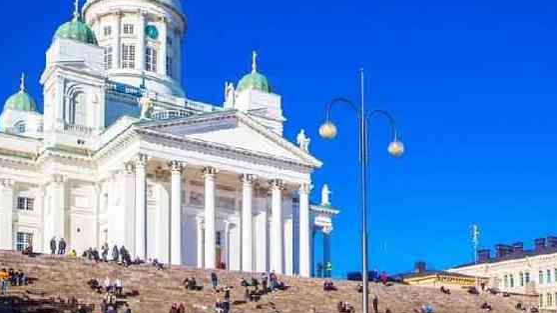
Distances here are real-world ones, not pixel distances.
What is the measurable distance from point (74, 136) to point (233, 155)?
11470 mm

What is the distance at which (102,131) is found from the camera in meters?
70.4

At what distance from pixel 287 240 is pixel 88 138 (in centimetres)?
1643

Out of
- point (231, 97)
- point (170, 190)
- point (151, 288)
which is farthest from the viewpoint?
point (231, 97)

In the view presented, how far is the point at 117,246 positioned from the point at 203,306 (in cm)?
1293

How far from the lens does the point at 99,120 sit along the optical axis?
2814 inches

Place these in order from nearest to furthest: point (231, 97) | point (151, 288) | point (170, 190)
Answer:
point (151, 288)
point (170, 190)
point (231, 97)

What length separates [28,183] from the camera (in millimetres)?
68799

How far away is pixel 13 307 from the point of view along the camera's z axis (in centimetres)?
4038

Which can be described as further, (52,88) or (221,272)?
(52,88)

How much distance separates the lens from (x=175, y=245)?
66002 millimetres

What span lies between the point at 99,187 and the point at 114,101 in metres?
9.10

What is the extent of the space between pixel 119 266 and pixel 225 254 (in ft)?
64.1

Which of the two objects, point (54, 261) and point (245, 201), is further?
point (245, 201)

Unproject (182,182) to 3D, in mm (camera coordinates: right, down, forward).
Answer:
(-6821, 1838, 69060)

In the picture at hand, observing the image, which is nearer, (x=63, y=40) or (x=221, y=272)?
(x=221, y=272)

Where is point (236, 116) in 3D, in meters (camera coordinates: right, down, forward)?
(-3.00, -2.83, 68.93)

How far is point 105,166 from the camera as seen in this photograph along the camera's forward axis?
68.1 meters

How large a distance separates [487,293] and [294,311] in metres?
19.8

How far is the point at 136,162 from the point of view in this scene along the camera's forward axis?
6344 centimetres

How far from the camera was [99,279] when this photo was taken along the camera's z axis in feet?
162

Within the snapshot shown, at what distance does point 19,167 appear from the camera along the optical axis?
225ft

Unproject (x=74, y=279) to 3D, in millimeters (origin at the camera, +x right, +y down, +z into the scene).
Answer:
(-10091, 6071, 48300)
